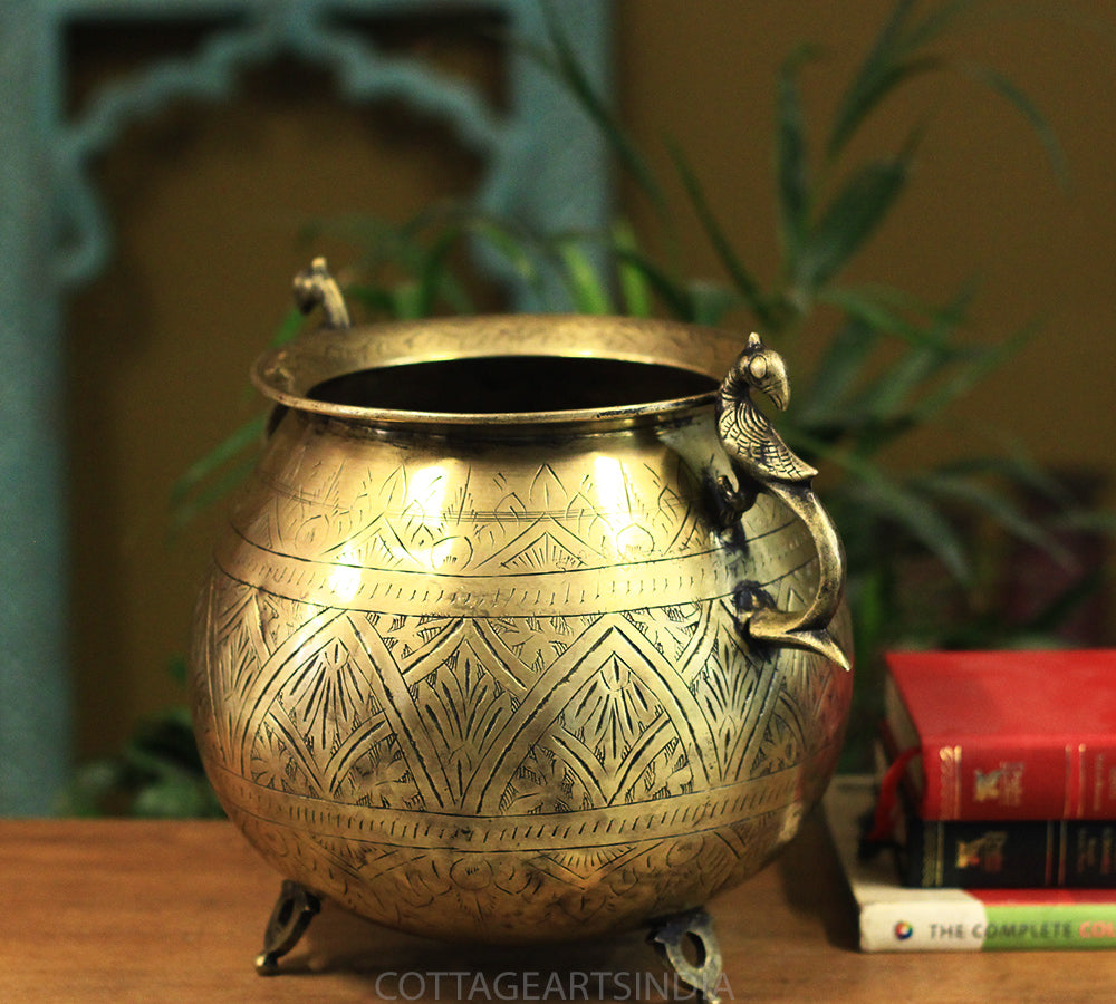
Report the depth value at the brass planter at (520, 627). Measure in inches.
27.8 inches.
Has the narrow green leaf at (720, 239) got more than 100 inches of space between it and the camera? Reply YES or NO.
NO.
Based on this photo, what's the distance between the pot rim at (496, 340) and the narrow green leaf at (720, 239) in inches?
12.9 inches.
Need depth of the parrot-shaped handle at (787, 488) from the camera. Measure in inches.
28.5 inches.
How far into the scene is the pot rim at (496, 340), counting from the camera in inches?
33.8 inches.
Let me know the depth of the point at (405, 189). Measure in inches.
60.3 inches.
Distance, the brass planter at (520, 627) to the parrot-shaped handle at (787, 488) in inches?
4.0 inches.
